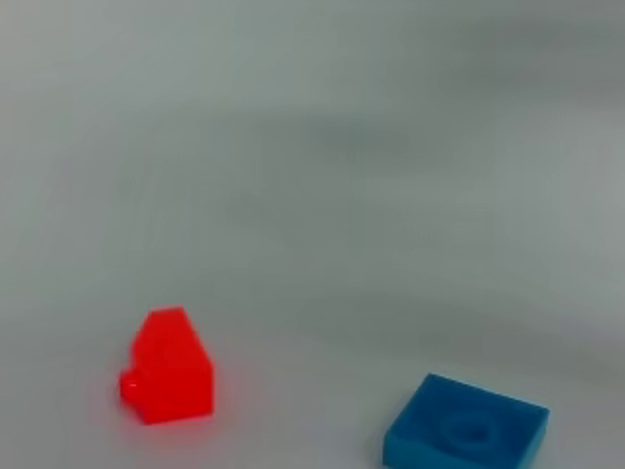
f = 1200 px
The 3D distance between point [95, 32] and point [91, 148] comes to 139 millimetres.
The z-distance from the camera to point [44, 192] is 429 millimetres.
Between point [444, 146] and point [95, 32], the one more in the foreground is point [444, 146].
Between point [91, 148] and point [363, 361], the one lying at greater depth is point [91, 148].
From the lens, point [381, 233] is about 414 millimetres away.
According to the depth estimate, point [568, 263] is 402 millimetres from the camera.
